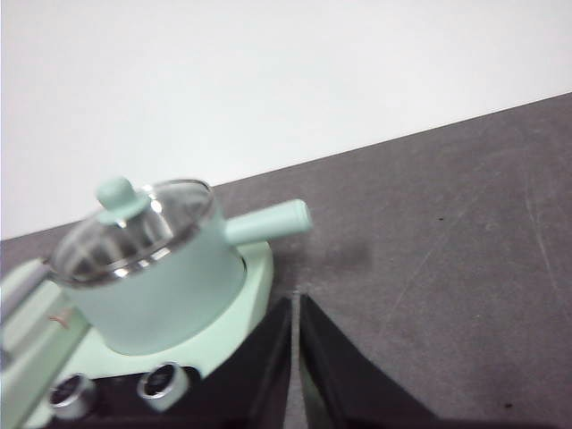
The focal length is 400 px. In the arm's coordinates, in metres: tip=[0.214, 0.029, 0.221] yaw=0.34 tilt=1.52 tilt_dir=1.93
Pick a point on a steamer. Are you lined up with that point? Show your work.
Steamer: pixel (156, 286)
Where the gripper would land if lowered straight down: below the image
Offset right in the image ≈ -0.146 m
Offset up in the image ≈ 0.176 m
Image right, in the arm's axes = (cos(yaw), sin(yaw)) = (cos(0.34), sin(0.34)) = (0.943, 0.333)
Image up, in the arm's axes = (-sin(yaw), cos(yaw)) = (-0.333, 0.943)
Move = offset right × image right + offset up × image up = -0.146 × (0.943, 0.333) + 0.176 × (-0.333, 0.943) = (-0.196, 0.117) m
Target = tip + move = (0.214, 0.029) + (-0.196, 0.117) = (0.018, 0.146) m
Distance to move = √((-0.196)² + 0.117²) = 0.228 m
Lined up (within 0.02 m)? 0.228 ≥ 0.02, so no
